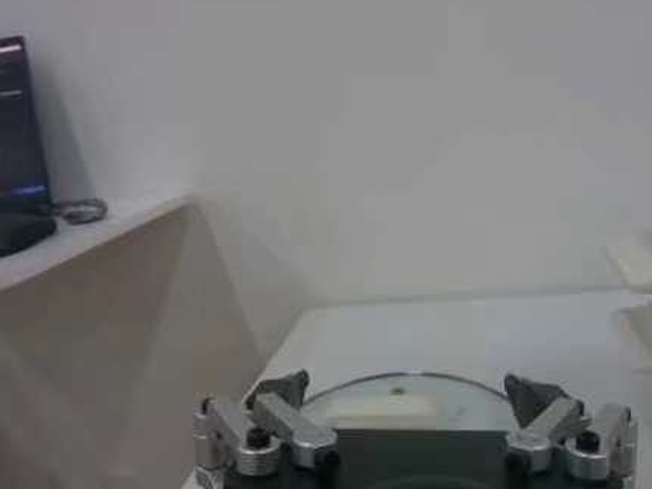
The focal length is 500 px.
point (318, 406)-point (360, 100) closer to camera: Point (318, 406)
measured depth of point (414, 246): 0.744 metres
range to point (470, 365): 0.560 metres
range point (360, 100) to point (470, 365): 0.393 metres
